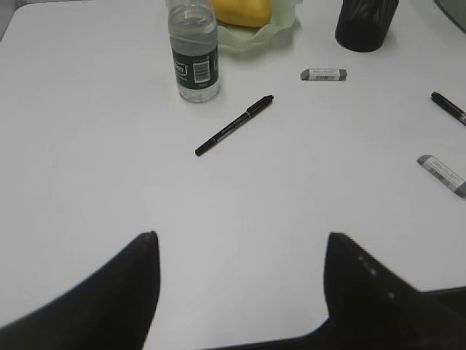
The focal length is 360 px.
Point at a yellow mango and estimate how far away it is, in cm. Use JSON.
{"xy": [240, 12], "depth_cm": 57.4}
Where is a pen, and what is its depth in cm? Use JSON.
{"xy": [253, 111], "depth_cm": 48.0}
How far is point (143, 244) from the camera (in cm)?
10.6
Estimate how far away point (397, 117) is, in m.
0.487
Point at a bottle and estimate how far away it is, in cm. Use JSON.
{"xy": [191, 17], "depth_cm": 41.8}
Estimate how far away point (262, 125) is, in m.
0.476
